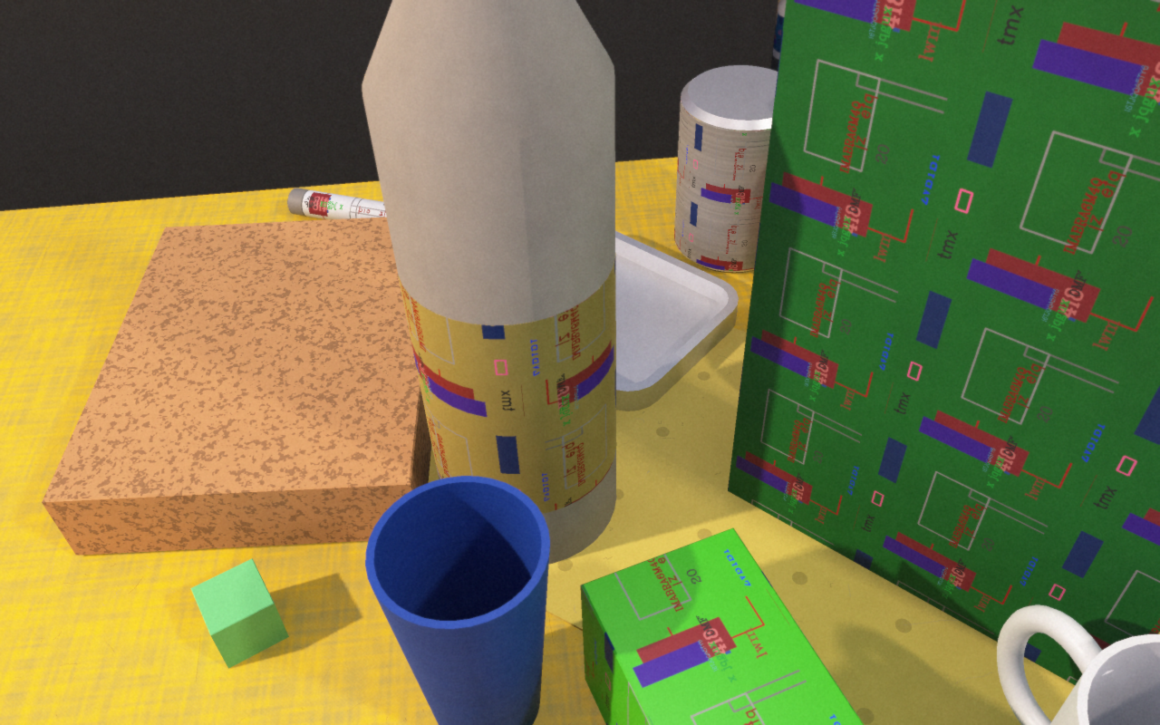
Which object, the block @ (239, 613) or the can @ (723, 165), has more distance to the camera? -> the can
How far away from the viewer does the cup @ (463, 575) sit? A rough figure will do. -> around 40 cm
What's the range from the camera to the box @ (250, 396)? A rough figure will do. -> around 50 cm
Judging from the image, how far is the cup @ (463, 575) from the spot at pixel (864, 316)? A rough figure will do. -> around 19 cm
